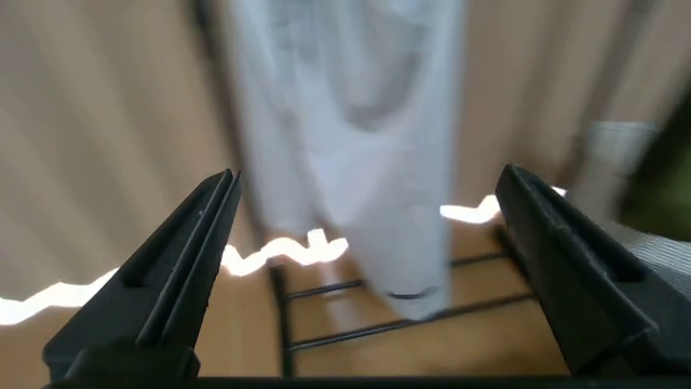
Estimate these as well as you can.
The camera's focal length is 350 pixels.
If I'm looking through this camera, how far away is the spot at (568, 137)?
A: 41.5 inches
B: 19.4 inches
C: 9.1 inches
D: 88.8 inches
A: 41.5 inches
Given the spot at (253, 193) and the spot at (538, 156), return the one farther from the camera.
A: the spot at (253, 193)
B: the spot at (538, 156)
B: the spot at (538, 156)
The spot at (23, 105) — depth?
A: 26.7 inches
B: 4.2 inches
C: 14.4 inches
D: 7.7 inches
A: 26.7 inches
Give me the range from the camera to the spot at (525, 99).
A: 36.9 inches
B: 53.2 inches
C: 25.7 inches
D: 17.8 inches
A: 36.9 inches
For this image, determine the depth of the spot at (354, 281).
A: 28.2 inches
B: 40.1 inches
B: 40.1 inches
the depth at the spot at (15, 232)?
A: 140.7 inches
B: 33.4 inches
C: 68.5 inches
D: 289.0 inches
B: 33.4 inches
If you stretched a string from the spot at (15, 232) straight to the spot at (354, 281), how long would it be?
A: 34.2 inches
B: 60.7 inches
A: 34.2 inches
